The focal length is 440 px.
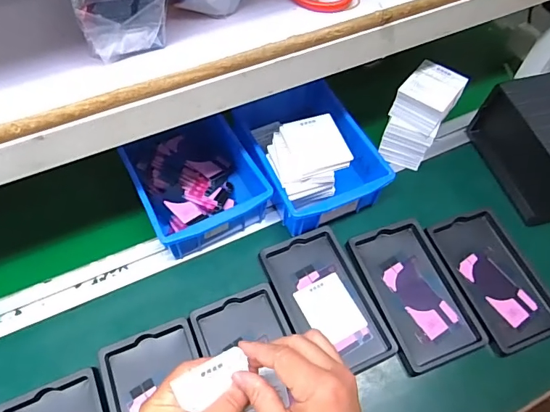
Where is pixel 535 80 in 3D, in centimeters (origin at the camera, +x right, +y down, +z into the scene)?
(32.2, -15.5, 54.1)

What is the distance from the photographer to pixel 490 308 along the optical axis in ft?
1.606

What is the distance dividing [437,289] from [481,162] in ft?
0.660

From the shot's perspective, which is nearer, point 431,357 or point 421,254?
point 431,357

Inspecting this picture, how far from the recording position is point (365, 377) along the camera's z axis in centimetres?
45.1

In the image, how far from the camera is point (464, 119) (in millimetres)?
631

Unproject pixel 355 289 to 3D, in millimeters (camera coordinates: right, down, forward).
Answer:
(90, 93, 491)

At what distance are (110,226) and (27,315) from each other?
0.130 metres

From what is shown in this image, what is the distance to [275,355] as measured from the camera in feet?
1.062

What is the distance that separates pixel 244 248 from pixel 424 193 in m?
0.238

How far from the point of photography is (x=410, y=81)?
508 mm

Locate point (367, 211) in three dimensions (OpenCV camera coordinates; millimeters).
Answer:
(115, 7, 544)

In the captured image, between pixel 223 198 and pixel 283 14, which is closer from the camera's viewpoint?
pixel 283 14

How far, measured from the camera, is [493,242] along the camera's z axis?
528mm

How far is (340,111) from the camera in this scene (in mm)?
555

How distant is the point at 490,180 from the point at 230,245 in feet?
1.147

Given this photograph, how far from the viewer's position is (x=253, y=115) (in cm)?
59.7

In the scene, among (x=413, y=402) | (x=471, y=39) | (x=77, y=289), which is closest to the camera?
(x=413, y=402)

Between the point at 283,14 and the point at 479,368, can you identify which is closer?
the point at 283,14

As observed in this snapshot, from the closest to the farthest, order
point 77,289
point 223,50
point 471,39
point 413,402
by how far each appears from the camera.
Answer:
1. point 223,50
2. point 413,402
3. point 77,289
4. point 471,39

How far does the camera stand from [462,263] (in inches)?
20.43

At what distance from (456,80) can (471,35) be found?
0.299 m

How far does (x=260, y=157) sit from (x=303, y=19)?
0.170m
